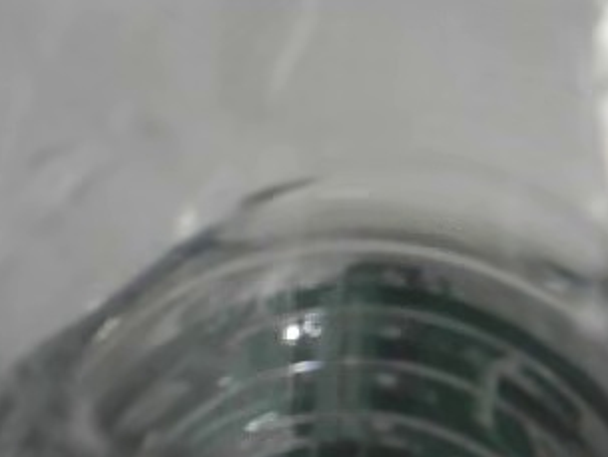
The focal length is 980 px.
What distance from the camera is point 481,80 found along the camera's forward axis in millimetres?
323

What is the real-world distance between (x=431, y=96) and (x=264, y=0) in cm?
8.6

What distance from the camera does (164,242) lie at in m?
0.243

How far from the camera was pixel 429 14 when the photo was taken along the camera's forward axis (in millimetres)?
363

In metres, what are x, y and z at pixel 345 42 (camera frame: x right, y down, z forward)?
(0.015, -0.065, 0.339)

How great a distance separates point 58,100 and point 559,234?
0.496ft

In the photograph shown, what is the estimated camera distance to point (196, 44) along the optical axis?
1.083 feet

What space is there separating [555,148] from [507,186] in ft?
0.094

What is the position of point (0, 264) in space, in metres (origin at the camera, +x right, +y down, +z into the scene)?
(-0.070, 0.008, 0.231)

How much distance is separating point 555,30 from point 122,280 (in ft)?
0.668

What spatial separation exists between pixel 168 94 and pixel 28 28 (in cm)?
6.4

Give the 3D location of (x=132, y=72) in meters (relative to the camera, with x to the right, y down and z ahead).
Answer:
(-0.055, -0.050, 0.312)

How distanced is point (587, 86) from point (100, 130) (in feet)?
0.527

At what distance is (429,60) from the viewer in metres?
0.332

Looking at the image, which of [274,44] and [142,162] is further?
[274,44]

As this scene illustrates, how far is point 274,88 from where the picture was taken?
0.310 metres

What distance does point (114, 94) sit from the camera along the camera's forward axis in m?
0.300

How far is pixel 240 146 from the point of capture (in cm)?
28.1

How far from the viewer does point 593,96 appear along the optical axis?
31.9 centimetres
